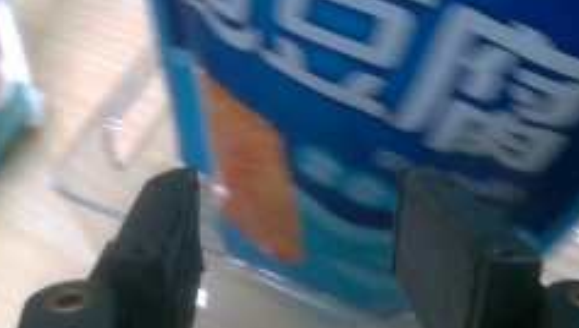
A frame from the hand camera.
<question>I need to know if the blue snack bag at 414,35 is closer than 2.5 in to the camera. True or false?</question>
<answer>False</answer>
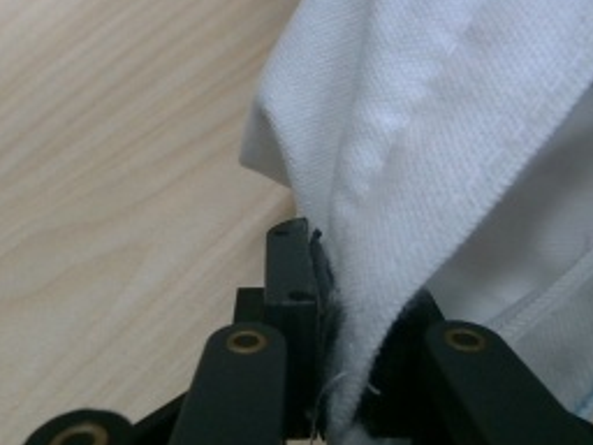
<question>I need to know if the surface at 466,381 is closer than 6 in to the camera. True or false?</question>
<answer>True</answer>
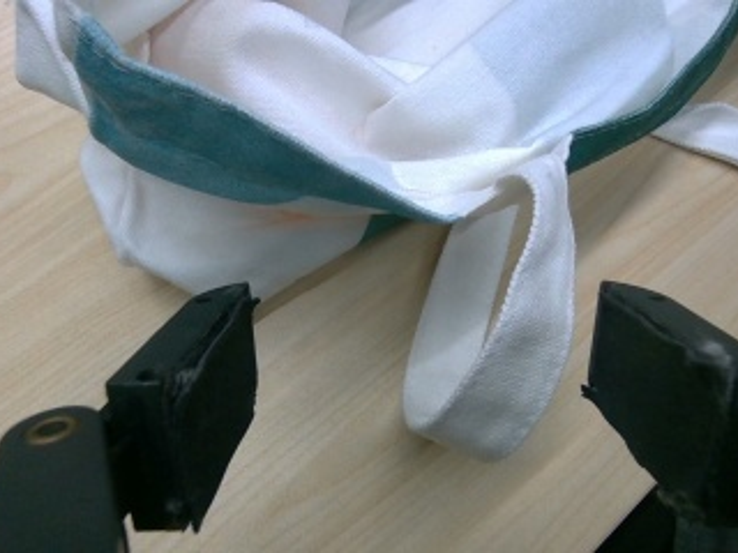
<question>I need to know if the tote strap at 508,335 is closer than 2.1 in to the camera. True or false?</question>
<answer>False</answer>
